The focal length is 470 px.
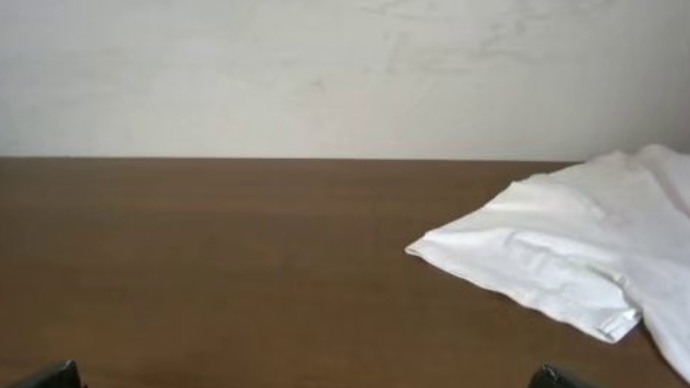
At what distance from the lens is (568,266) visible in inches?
16.07

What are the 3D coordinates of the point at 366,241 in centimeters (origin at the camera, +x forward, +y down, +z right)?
(46.3, 4.7, 2.0)

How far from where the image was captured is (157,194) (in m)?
0.56

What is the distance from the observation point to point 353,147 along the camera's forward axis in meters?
0.63

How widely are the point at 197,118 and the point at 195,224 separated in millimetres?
190

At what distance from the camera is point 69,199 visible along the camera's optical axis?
1.791ft

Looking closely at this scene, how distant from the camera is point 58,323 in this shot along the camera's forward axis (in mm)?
354

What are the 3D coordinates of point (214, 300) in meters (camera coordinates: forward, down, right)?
(0.382, 0.088, -0.108)

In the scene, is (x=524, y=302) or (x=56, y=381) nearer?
(x=56, y=381)

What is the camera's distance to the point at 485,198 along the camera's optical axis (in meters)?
0.54

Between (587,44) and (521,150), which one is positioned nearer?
(587,44)

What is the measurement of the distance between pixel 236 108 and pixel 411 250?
0.31 metres

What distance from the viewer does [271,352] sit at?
1.085 ft

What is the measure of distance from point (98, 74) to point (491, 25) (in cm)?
49.1

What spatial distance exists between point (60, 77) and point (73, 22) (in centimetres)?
7.9

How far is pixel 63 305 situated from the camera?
14.63 inches

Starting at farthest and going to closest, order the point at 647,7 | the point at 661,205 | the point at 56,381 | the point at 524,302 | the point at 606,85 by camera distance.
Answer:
the point at 606,85, the point at 647,7, the point at 661,205, the point at 524,302, the point at 56,381

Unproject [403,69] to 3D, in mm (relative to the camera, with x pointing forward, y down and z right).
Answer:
(579, -149, 69)

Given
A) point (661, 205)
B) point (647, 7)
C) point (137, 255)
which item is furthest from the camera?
point (647, 7)

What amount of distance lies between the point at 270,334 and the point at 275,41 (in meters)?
0.37

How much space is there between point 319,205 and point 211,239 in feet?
0.42

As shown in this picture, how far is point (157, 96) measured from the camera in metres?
0.61

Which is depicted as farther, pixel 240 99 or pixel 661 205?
pixel 240 99
